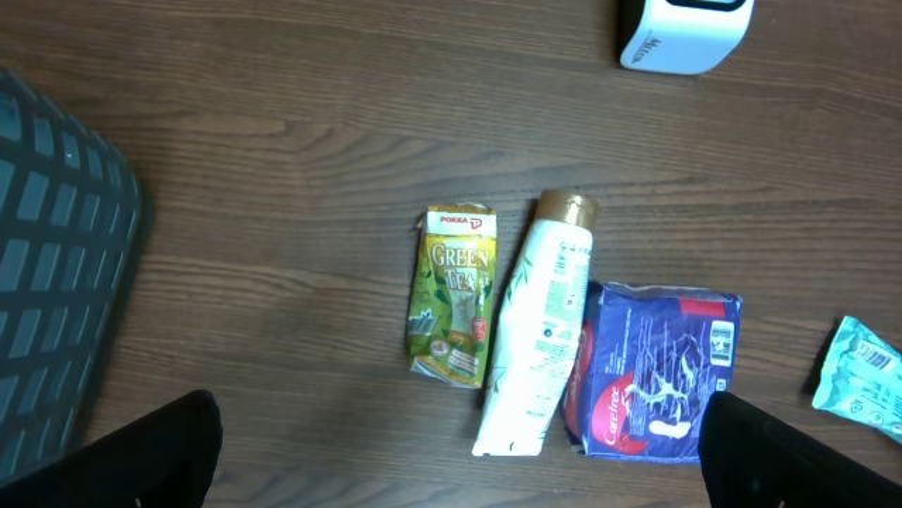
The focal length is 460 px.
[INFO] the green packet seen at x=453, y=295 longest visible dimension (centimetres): 12.8
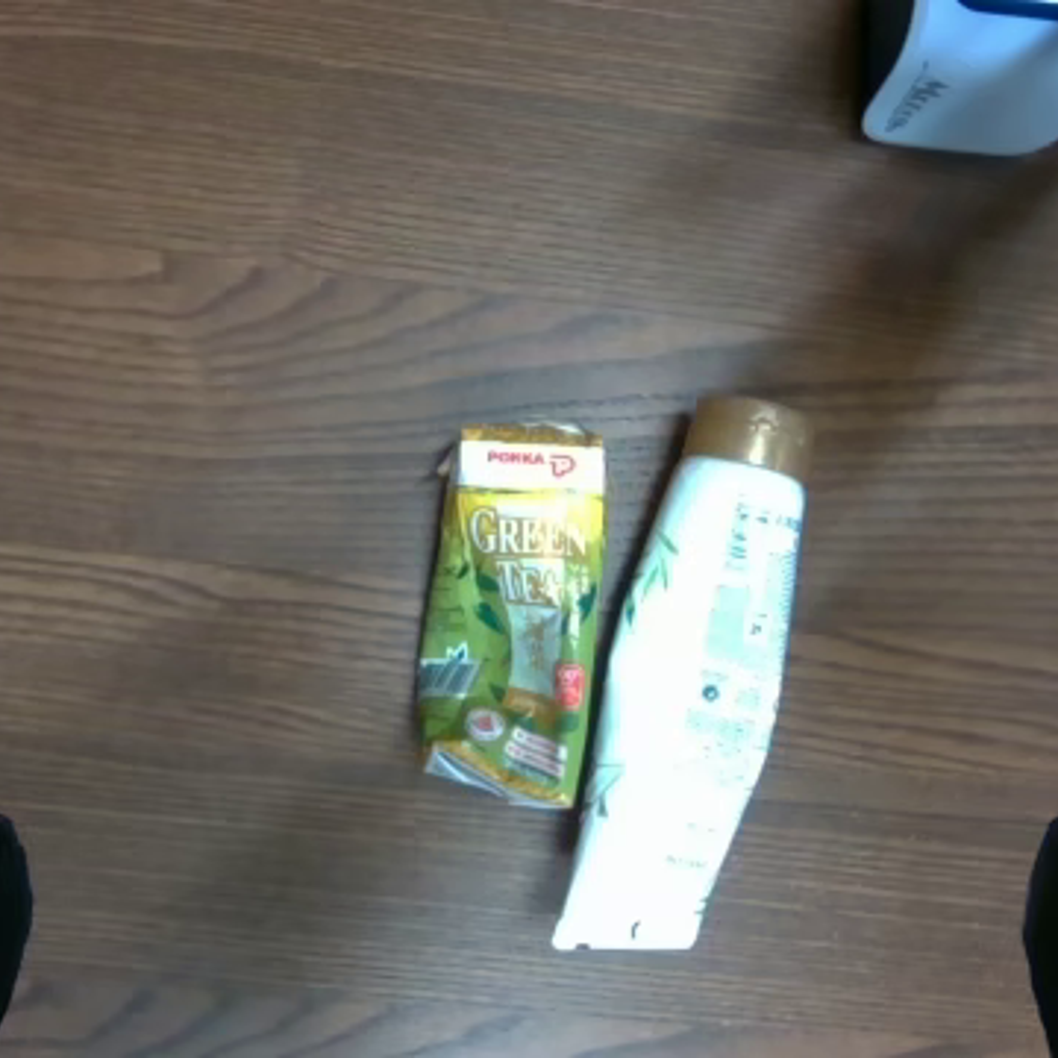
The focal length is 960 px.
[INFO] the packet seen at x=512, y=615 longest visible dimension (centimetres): 13.0
